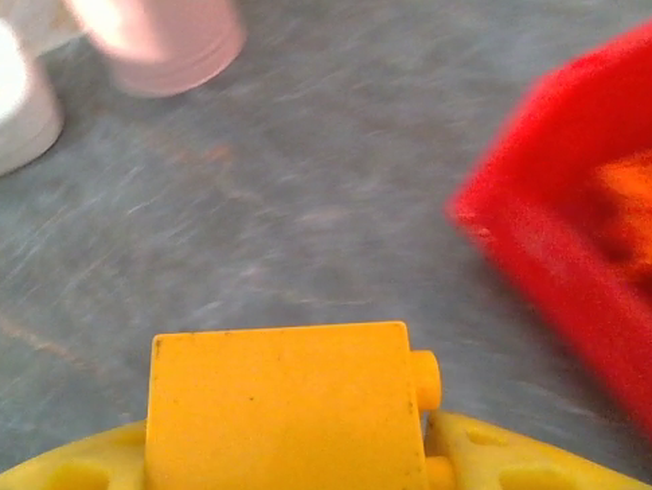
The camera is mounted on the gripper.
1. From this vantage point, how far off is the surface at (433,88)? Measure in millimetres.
305 millimetres
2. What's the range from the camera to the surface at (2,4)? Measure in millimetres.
389 millimetres
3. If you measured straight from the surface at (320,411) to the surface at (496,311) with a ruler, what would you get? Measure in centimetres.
17.2 centimetres
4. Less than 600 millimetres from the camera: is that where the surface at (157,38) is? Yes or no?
yes
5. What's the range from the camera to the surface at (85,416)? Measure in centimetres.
22.6 centimetres
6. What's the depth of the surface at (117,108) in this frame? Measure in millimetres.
330 millimetres
